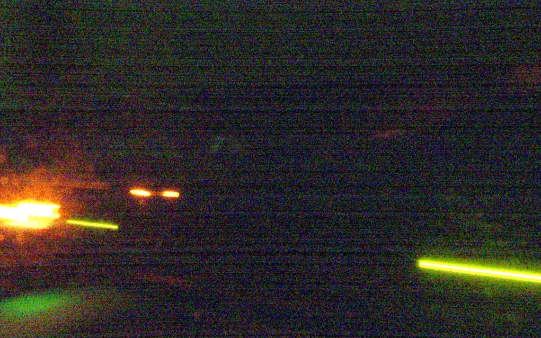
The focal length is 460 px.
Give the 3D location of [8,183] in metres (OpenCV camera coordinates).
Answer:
(-2.19, 0.12, 3.86)

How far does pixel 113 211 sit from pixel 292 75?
2596mm

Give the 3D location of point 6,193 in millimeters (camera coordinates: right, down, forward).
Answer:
(-2282, 201, 4000)

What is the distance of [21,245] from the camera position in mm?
4321

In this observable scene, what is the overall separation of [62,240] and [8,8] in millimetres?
1893

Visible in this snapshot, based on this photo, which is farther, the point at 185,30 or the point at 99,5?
the point at 99,5

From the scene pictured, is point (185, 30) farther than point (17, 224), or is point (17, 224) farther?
point (17, 224)

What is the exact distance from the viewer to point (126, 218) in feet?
14.3

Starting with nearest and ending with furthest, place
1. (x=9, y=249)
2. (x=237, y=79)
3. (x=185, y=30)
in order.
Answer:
(x=237, y=79)
(x=185, y=30)
(x=9, y=249)

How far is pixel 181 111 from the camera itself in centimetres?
283

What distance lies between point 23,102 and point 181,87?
168 centimetres

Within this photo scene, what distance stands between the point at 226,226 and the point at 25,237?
7.73 ft

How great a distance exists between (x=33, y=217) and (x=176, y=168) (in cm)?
232

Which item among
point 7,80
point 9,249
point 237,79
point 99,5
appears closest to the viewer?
point 237,79

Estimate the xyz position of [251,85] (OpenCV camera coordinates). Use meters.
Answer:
(-0.11, -0.43, 2.49)

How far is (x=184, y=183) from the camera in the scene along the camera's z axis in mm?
2891

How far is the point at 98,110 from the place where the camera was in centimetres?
335

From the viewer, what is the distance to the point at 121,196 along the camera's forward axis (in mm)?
4176

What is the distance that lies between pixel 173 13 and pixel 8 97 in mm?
1888

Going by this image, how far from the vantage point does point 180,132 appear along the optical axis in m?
2.86

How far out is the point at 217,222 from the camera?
122 inches

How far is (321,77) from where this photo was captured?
7.23ft

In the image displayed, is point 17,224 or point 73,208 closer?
point 73,208
